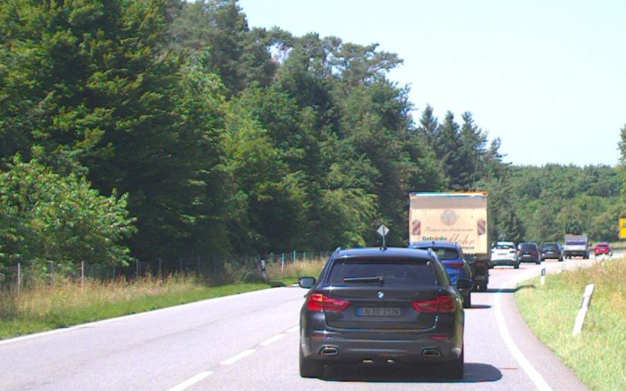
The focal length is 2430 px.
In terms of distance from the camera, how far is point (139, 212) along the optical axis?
77.1 m

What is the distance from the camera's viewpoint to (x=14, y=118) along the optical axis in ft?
257

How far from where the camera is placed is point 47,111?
78.4m

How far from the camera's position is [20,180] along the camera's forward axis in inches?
2554

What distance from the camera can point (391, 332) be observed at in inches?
1016

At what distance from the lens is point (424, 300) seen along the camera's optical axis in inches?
1022

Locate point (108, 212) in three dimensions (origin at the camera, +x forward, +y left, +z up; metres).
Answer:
(73.98, 6.19, -0.51)

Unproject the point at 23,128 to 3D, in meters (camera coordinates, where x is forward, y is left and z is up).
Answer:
(79.72, 9.41, 2.17)

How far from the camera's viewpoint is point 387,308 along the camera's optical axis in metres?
25.8

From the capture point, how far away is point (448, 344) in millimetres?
25761

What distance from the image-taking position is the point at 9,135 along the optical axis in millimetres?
79768
